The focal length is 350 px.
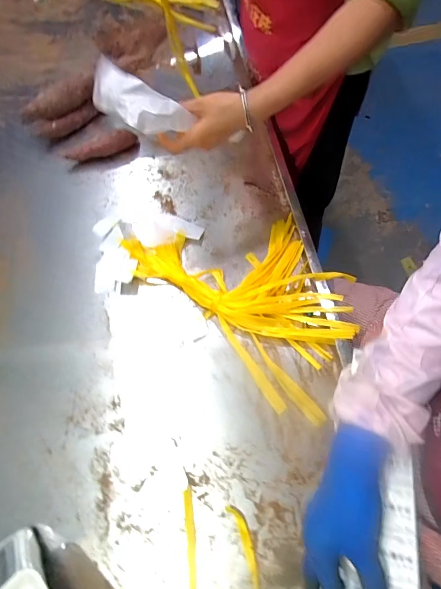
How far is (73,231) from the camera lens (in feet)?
2.36

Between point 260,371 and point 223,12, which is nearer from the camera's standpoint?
point 260,371

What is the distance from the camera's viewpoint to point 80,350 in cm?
62.4

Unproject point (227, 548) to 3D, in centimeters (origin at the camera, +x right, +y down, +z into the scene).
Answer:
(1.1, 36.2, 48.4)

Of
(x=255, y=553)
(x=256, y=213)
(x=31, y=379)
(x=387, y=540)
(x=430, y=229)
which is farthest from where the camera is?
(x=430, y=229)

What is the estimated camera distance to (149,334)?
0.64 meters

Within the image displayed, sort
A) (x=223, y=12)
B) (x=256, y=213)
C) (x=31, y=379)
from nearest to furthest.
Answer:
(x=31, y=379)
(x=256, y=213)
(x=223, y=12)

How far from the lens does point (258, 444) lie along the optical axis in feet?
1.78

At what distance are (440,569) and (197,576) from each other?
12.23 inches

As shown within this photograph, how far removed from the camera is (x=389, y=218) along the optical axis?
4.964ft

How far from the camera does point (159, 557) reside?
19.30 inches

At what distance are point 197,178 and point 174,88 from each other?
276 mm

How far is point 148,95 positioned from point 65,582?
0.70m

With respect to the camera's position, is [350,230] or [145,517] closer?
[145,517]

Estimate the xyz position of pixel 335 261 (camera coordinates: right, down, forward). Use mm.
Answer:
(511, -147, 1571)

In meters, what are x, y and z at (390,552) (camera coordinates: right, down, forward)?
(0.163, 0.248, 0.326)

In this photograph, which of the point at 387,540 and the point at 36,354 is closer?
the point at 387,540

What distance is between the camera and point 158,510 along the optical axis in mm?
516

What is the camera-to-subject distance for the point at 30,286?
0.68m

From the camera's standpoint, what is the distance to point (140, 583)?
1.572ft

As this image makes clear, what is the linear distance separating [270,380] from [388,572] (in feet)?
0.95

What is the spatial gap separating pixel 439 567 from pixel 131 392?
46.3 cm

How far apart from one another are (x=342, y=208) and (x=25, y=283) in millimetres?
1324
